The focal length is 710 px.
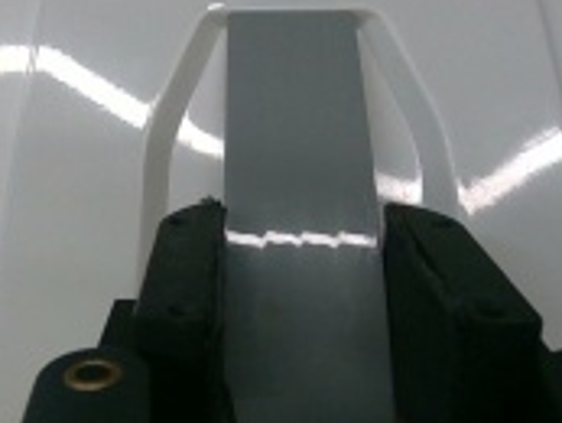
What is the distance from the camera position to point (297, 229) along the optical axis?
0.10m

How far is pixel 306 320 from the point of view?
9.5 centimetres

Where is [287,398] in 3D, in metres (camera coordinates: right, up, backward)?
(0.001, -0.024, -0.090)

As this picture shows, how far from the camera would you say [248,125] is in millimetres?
115

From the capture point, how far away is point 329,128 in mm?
113

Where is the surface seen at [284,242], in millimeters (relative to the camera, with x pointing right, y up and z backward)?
(0, -4, -101)

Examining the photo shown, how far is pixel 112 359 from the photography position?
0.07 meters

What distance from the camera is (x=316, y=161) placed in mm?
109

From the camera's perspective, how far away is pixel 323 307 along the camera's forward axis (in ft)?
0.32

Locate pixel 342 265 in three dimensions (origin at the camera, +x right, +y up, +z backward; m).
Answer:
(0.008, -0.007, -0.099)

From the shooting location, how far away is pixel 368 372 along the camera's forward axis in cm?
9.2

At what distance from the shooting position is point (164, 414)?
7.4cm
